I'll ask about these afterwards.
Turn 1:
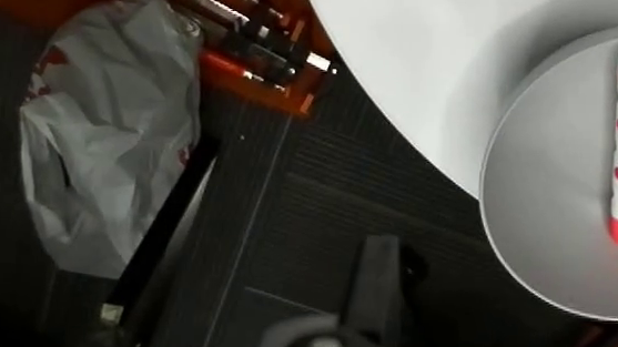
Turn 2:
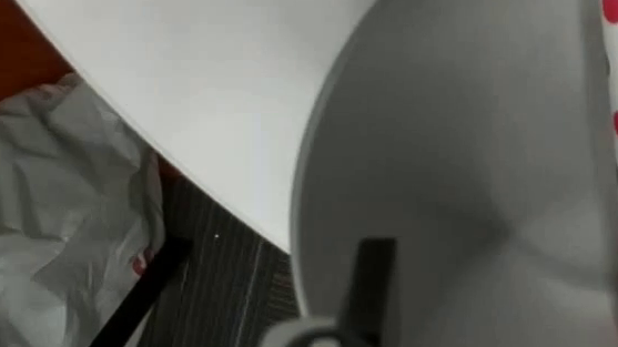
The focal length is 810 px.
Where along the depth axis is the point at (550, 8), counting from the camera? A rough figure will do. 201 mm.
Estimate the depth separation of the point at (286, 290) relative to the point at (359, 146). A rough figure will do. 970 mm.
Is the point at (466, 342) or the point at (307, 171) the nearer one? The point at (307, 171).
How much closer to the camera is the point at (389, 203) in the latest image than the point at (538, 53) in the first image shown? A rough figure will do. 244 mm.
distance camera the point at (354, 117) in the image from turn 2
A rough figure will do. 169 mm.
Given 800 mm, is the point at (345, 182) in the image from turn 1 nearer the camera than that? No.
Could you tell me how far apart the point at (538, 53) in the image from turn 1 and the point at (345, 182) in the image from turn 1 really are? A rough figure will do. 935 mm.
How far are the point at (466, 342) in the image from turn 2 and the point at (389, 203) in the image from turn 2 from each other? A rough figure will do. 49 mm.
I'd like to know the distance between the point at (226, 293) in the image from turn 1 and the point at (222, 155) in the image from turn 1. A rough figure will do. 282 mm.
